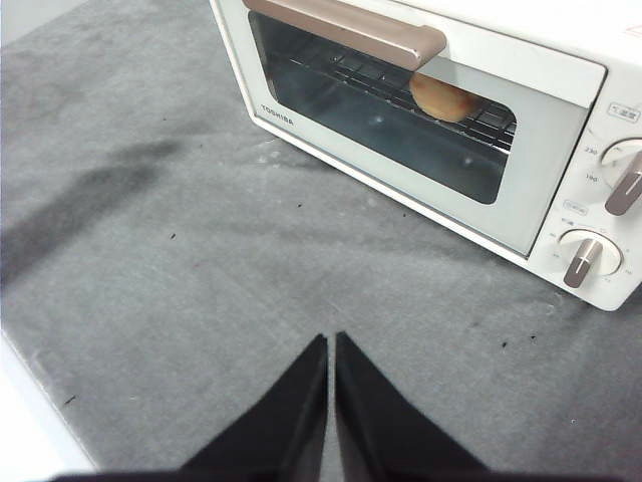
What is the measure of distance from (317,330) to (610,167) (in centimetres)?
22.8

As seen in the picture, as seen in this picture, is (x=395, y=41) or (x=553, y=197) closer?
(x=395, y=41)

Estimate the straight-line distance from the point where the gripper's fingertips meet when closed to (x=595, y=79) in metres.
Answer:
0.18

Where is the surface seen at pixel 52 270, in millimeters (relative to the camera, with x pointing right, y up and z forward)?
(-259, -29, 426)

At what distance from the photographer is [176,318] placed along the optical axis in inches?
15.07

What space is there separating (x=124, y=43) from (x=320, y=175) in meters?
0.39

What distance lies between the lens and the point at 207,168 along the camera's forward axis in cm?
48.0

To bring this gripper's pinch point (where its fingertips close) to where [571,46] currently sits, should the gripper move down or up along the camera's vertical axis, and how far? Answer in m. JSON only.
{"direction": "up", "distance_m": 0.117}

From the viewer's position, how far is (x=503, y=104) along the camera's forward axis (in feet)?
0.86

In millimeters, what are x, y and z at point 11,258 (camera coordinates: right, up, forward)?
(-307, -18, 439)

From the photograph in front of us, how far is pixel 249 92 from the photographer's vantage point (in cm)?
46.9

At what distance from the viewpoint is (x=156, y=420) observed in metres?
0.34

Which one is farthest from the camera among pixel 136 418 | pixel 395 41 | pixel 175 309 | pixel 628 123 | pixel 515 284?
pixel 175 309

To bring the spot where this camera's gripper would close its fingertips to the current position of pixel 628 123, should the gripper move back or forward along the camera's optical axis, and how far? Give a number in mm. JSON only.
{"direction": "forward", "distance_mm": 87}

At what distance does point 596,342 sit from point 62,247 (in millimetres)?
470

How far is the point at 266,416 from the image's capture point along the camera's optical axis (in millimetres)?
81

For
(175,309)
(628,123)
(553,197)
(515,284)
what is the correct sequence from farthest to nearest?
1. (175,309)
2. (515,284)
3. (553,197)
4. (628,123)

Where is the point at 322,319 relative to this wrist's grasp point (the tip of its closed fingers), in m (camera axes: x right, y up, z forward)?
(-0.006, -0.035, 0.243)

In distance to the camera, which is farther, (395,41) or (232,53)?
(232,53)

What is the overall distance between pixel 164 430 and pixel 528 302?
290mm

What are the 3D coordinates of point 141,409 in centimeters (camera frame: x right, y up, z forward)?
(-14.1, -12.8, 34.2)

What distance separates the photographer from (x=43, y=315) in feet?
1.31

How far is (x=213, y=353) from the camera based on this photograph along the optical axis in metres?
0.36

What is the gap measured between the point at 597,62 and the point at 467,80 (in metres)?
0.07

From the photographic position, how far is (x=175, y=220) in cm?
44.5

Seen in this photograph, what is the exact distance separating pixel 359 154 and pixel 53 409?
32.2 centimetres

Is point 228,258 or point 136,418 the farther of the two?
point 228,258
